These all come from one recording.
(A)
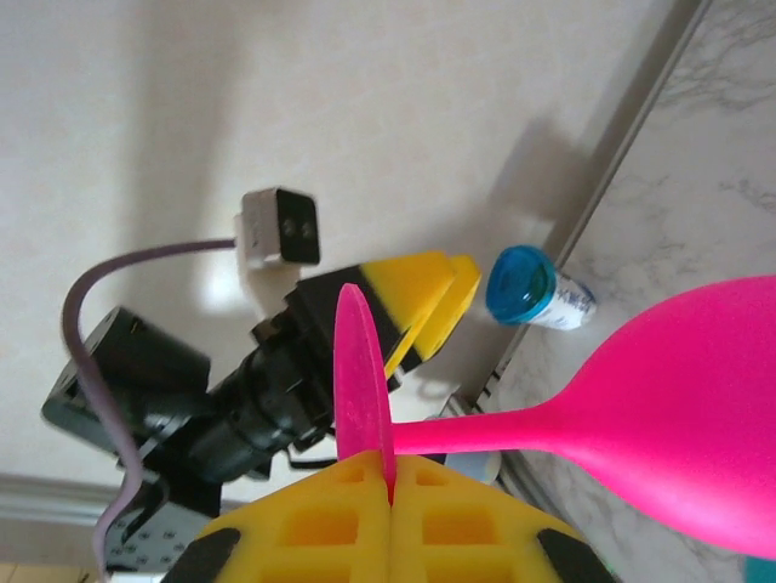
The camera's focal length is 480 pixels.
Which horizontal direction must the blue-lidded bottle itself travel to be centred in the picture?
left
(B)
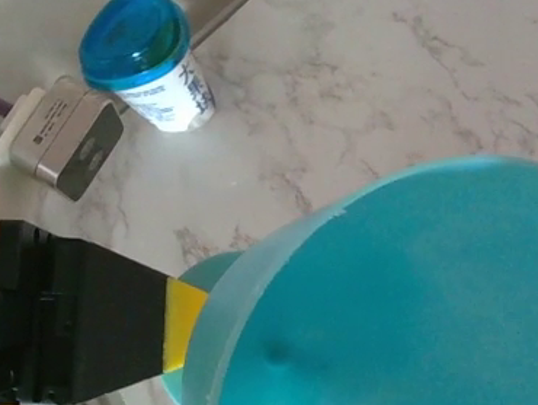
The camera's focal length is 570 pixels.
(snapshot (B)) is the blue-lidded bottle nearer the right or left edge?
left
